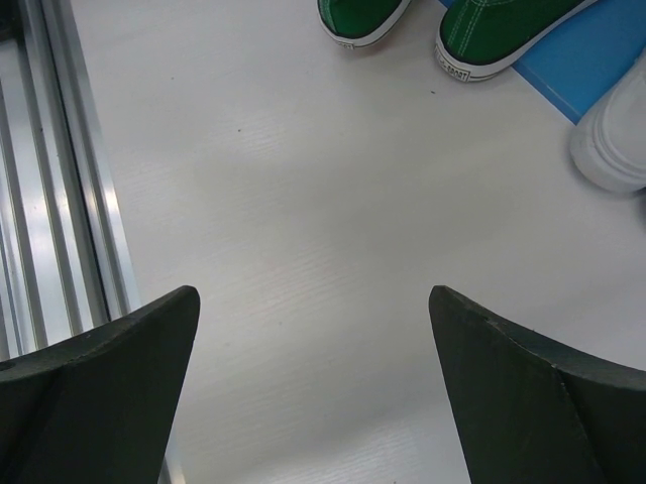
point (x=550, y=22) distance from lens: 0.31 m
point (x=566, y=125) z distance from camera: 0.33 m
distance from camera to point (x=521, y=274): 0.31 m
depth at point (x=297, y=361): 0.30 m
